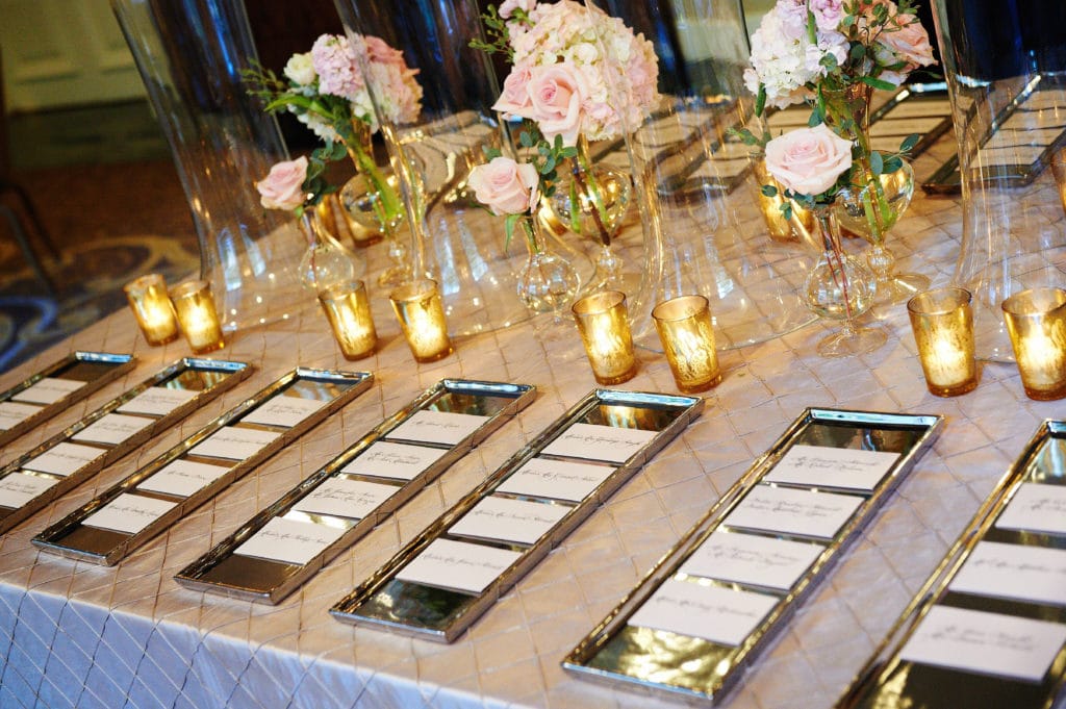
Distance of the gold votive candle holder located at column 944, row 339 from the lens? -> 3.9 feet
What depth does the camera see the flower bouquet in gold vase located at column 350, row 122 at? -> 5.7 feet
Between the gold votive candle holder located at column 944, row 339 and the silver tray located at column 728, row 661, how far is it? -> 1.0 feet
